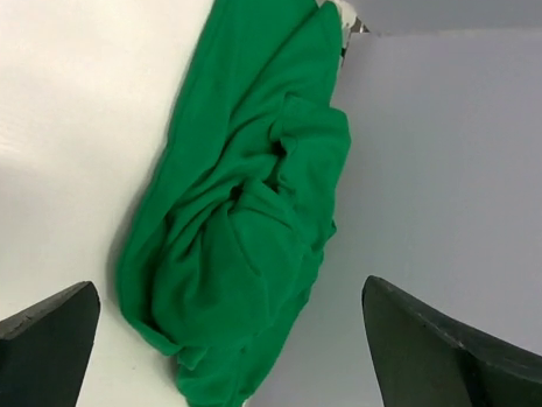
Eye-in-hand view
1. Could you estimate how far pixel (458, 30) is from the camera?
Roughly 43 cm.
2. Locate a green shirt and estimate the distance from the camera (centimeters).
(231, 307), 28 cm
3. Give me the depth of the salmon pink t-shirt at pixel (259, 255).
I'd need a view that shows the salmon pink t-shirt, and this one doesn't.
4. Give me the range from the camera to pixel (267, 149).
35 cm.
